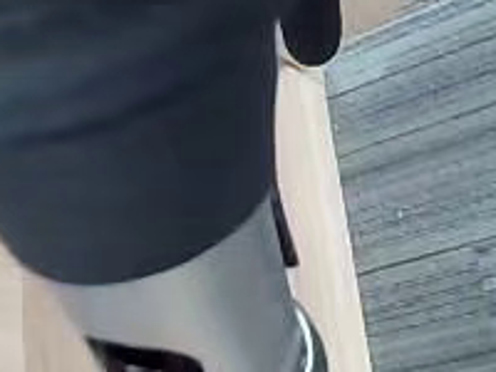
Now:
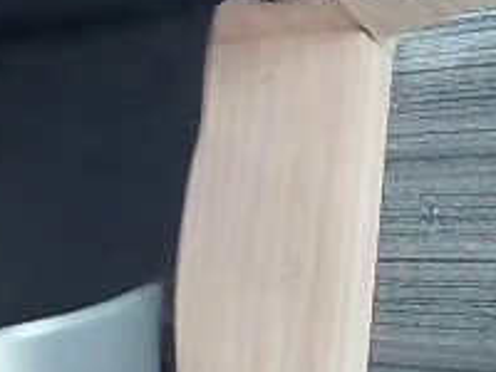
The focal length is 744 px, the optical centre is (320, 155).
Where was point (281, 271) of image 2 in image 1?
hidden
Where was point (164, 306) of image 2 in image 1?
on the gripper
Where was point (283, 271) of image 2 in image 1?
hidden
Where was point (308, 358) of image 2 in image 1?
out of view
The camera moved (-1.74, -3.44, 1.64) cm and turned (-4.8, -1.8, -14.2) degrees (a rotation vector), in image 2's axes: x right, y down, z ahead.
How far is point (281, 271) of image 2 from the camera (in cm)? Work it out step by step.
Match in image 1: hidden, so can't triangulate
Depth by eye ≈ 65.5 cm
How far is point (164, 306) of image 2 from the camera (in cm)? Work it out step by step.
Match in image 1: it moves with the camera, so can't triangulate
Depth by eye ≈ 6.4 cm
